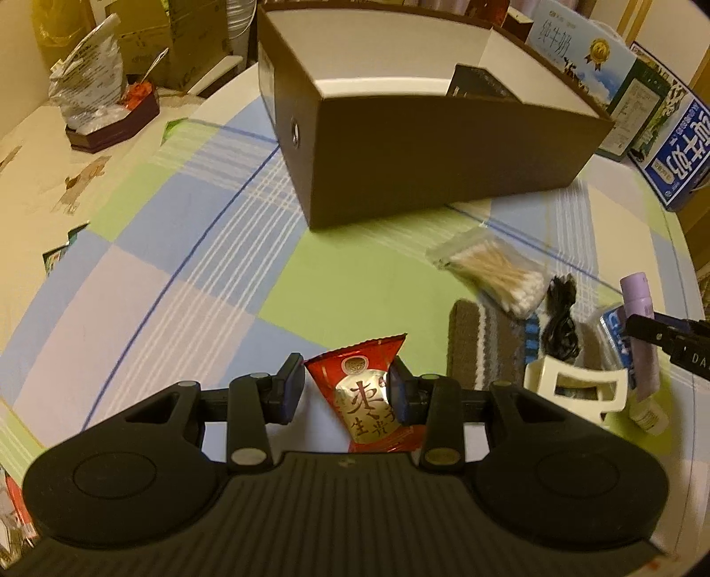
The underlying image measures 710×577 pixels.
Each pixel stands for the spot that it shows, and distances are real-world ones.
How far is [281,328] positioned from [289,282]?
0.115 ft

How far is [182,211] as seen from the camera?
0.250 meters

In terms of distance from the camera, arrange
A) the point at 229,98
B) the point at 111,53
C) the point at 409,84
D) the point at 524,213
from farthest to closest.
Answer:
the point at 111,53 → the point at 409,84 → the point at 229,98 → the point at 524,213

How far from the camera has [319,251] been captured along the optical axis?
0.811 ft

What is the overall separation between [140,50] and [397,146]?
1036 millimetres

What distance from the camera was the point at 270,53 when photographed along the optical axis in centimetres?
24.3

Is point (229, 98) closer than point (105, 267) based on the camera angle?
No

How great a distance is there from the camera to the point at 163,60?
725mm

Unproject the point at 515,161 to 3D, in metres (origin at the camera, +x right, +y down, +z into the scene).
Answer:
(0.153, -0.109, 0.258)

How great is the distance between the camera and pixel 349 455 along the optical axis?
0.202 feet

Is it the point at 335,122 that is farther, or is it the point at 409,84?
the point at 409,84

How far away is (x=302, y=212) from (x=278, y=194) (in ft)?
0.097

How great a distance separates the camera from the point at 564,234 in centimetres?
29.9

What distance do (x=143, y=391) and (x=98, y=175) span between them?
0.714 meters

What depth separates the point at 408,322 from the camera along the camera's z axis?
228 mm

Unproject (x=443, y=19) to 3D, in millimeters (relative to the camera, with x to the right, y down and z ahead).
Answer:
(128, -348, 323)

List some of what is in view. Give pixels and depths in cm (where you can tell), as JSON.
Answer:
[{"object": "purple tube", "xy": [645, 364]}, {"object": "red snack packet", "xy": [362, 399], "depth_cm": 13.6}, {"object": "small white bottle", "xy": [648, 415]}, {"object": "cream hair clip", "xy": [577, 391], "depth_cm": 18.3}, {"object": "striped knit cloth", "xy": [483, 341], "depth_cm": 20.8}, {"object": "open brown cardboard box", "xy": [443, 147], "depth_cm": 21.5}]

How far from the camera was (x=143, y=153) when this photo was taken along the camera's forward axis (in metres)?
0.642
